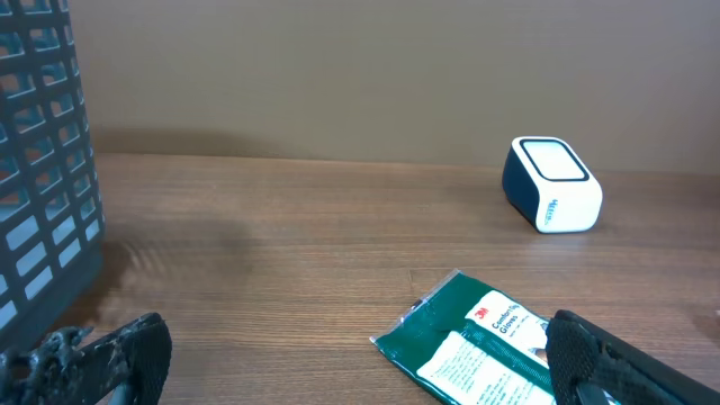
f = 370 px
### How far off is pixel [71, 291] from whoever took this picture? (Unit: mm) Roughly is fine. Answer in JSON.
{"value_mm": 316}

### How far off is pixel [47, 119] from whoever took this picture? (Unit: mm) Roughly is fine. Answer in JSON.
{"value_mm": 264}

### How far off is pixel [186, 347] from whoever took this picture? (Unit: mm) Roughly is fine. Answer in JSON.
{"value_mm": 288}

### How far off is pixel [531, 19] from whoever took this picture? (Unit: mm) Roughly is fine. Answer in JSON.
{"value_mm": 532}

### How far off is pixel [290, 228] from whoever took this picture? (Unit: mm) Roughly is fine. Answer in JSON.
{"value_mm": 438}

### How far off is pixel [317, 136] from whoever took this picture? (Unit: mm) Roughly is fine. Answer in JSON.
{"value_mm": 610}

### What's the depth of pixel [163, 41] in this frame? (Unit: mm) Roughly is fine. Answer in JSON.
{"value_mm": 529}

